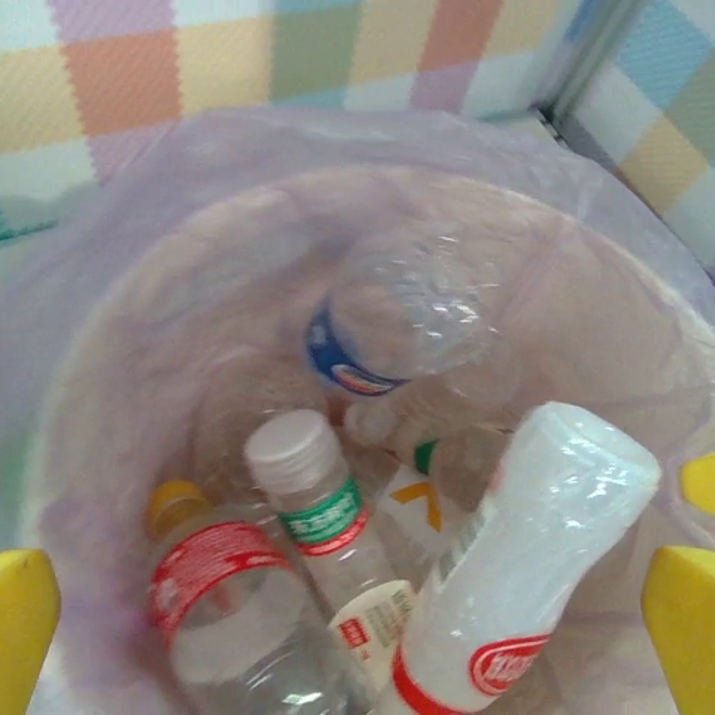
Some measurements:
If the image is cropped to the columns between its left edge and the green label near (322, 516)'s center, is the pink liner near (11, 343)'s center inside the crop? yes
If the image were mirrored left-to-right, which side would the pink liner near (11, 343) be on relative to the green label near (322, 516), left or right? right
